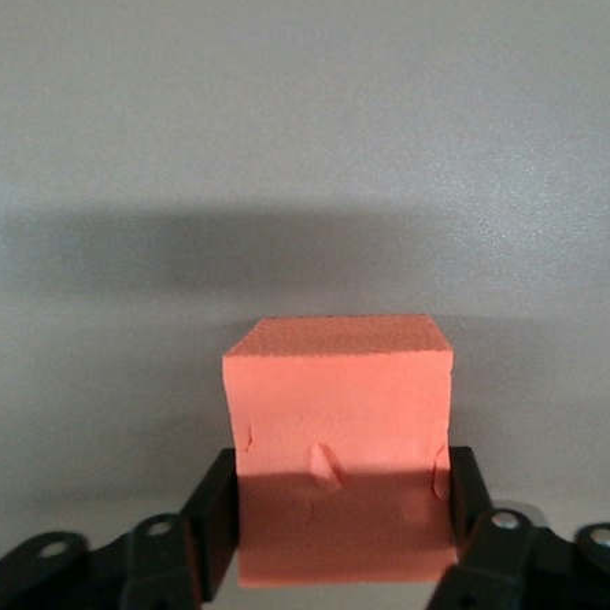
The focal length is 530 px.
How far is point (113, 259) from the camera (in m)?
0.179
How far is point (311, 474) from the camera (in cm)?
13.9
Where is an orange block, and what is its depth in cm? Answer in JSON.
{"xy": [339, 400], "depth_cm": 13.6}
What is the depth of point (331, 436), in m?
0.138
